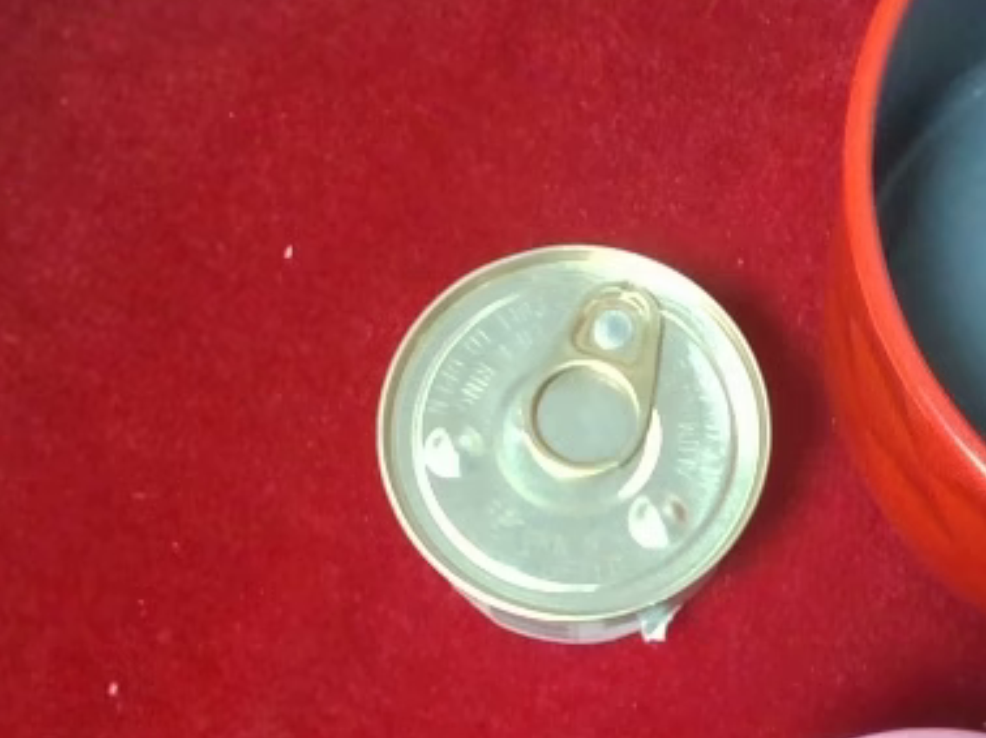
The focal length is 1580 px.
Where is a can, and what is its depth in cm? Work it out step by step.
Position in the image: (572, 413)
Edge pixels: (422, 319), (726, 552)
Apparent span = √((726 - 422)² + (552 - 319)²) = 383 px
Actual span ≈ 6.6 cm
Depth = focal length × actual span / apparent span = 1580 × 6.6 / 383 = 27.2 cm
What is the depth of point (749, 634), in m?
0.292
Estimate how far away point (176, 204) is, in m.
0.315
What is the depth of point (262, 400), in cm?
30.4
